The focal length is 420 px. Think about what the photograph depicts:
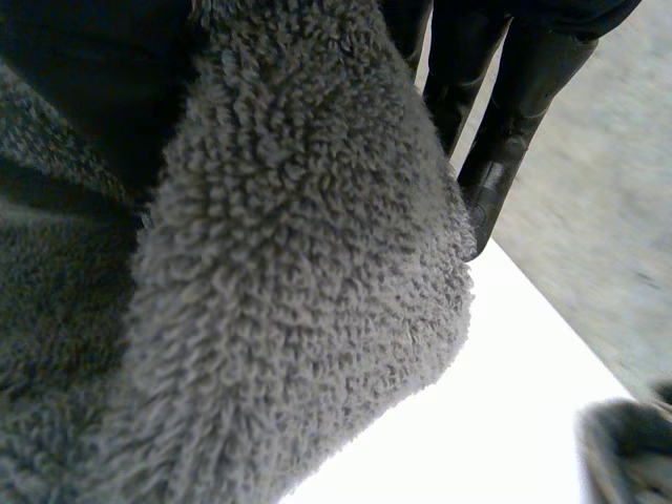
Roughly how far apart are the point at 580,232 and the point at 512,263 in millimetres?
93

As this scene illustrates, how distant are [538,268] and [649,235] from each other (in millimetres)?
132

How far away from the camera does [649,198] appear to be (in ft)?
1.64

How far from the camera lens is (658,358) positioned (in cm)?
51.7

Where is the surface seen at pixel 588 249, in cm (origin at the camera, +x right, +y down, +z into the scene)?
(33.6, 0.1, 53.8)

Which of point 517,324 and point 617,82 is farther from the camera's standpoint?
point 617,82

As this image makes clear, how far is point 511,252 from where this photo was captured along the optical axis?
584 millimetres

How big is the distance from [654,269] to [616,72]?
0.24 m

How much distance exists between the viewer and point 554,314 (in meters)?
0.53

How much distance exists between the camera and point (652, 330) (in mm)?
516

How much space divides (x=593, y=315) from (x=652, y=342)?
7.0 centimetres

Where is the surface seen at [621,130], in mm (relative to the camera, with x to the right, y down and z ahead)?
(354, -145, 503)

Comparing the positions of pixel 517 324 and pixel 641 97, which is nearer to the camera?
pixel 517 324

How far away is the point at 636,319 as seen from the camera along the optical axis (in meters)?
0.52

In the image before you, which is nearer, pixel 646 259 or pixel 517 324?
pixel 517 324

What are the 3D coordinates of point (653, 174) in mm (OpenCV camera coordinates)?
(387, -89, 494)

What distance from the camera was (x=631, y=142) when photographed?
49.9 cm

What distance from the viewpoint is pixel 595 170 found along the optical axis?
0.52 meters

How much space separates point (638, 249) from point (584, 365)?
17.9 cm

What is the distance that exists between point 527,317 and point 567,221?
205 millimetres

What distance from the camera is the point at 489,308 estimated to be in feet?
1.14
